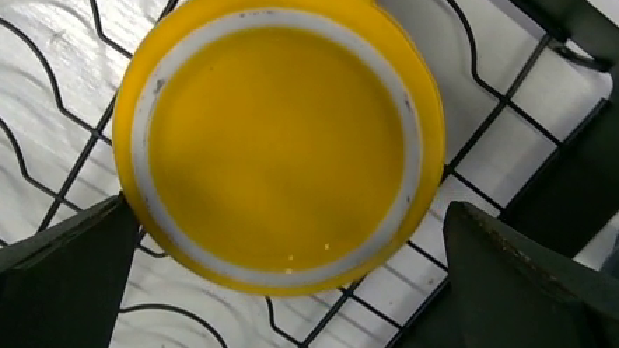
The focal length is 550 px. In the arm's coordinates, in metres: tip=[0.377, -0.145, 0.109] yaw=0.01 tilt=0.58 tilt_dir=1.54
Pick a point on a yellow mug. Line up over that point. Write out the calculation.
Yellow mug: pixel (277, 138)
Where the gripper would land: (290, 210)
Offset right in the image ≈ -0.003 m
Offset up in the image ≈ 0.023 m
Image right, in the arm's axes = (cos(yaw), sin(yaw)) = (cos(0.01), sin(0.01)) = (1.000, 0.010)
Image up, in the arm's axes = (-sin(yaw), cos(yaw)) = (-0.010, 1.000)
Move = offset right · image right + offset up · image up = -0.003 · (1.000, 0.010) + 0.023 · (-0.010, 1.000) = (-0.003, 0.023) m
New position = tip + move = (0.377, -0.145) + (-0.003, 0.023) = (0.374, -0.122) m
Length of the move = √((-0.003)² + 0.023²) = 0.023 m
Lined up before moving (within 0.02 m)? 0.023 ≥ 0.02, so no
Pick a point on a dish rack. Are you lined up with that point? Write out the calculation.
Dish rack: pixel (10, 4)
Where the gripper would land: (290, 210)
Offset right in the image ≈ -0.122 m
Offset up in the image ≈ 0.049 m
Image right, in the arm's axes = (cos(yaw), sin(yaw)) = (cos(0.01), sin(0.01)) = (1.000, 0.010)
Image up, in the arm's axes = (-sin(yaw), cos(yaw)) = (-0.010, 1.000)
Move = offset right · image right + offset up · image up = -0.122 · (1.000, 0.010) + 0.049 · (-0.010, 1.000) = (-0.122, 0.048) m
New position = tip + move = (0.377, -0.145) + (-0.122, 0.048) = (0.255, -0.097) m
Length of the move = √((-0.122)² + 0.048²) = 0.131 m
Lined up (within 0.02 m)? 0.131 ≥ 0.02, so no
